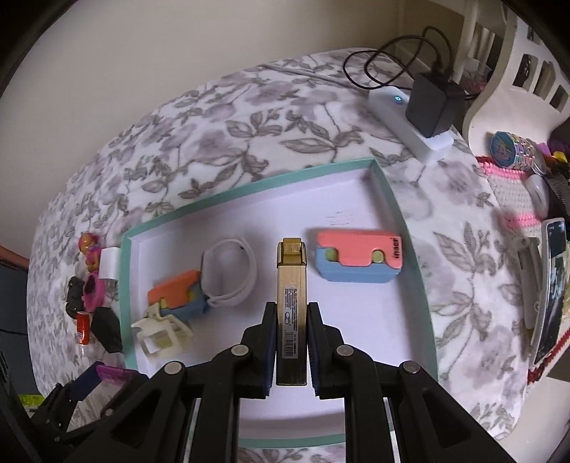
What is the Euclidean distance between point (413, 185) and the gold lighter at pixel (292, 307)?
(A) 184 millimetres (B) 95 millimetres
A
Checking: how far is point (361, 169) from the tray at pixel (356, 199)?
(A) 11 millimetres (B) 30 millimetres (C) 49 millimetres (D) 18 millimetres
B
in the picture how much farther away the tray at pixel (356, 199) is than the coral-and-blue toy at pixel (359, 258)
(A) 36 millimetres (B) 24 millimetres (C) 11 millimetres (D) 17 millimetres
A
In this picture, how far from the camera is point (384, 181)?
(A) 336 millimetres (B) 90 millimetres (C) 174 millimetres (D) 651 millimetres
C
If I'm looking through this camera, how far away is the power strip at pixel (409, 120)?
(A) 186 millimetres (B) 101 millimetres
A
Work out how far the gold lighter at pixel (292, 307) is from the camera's viewpoint.
(A) 76 millimetres (B) 53 millimetres (C) 110 millimetres
C
